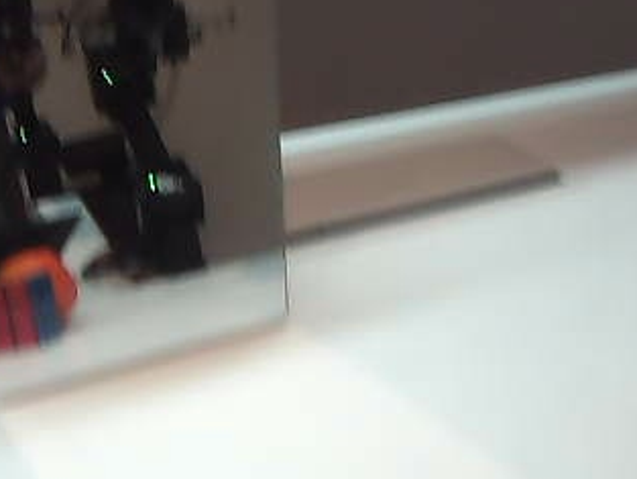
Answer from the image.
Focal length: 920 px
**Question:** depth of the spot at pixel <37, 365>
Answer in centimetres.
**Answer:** Approximately 50.1 cm.

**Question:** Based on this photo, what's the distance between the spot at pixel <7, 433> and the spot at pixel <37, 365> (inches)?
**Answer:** Straight line: 1.6 in.

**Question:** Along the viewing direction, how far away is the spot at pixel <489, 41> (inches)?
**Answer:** 35.1 in from the camera.

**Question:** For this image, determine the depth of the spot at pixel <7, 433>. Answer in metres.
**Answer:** It's about 0.477 m away.

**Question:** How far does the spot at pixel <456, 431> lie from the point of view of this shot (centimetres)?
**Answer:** Around 53.0 cm.

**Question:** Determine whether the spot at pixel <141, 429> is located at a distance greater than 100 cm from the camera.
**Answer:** Nope.

